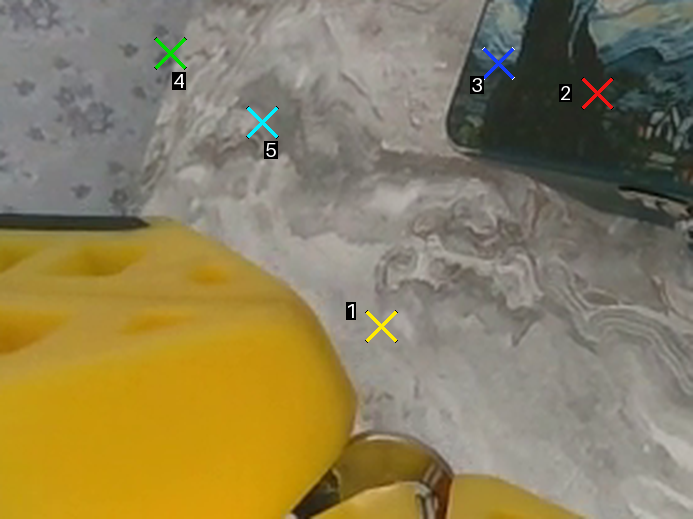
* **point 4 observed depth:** 743 mm
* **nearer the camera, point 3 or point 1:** point 3
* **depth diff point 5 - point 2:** 310 mm
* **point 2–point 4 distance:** 523 mm
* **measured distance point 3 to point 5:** 289 mm
